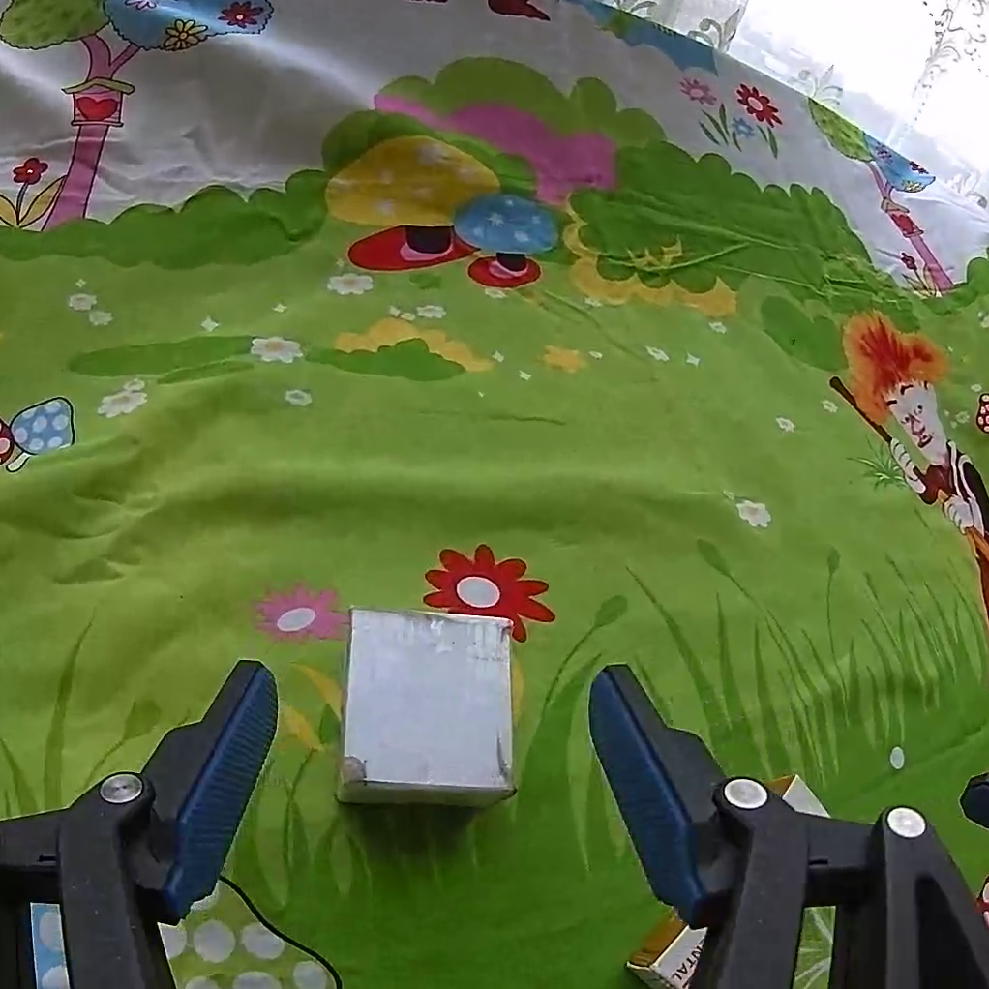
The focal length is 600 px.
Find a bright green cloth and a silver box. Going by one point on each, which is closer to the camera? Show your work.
Bright green cloth: at (537, 464), depth ≈ 21.9 cm
Silver box: at (430, 705), depth ≈ 13.1 cm
Compare the depths: 13.1 < 21.9
Closer to the camera: silver box
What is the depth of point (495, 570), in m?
0.19
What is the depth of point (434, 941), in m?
0.13
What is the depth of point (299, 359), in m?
0.23
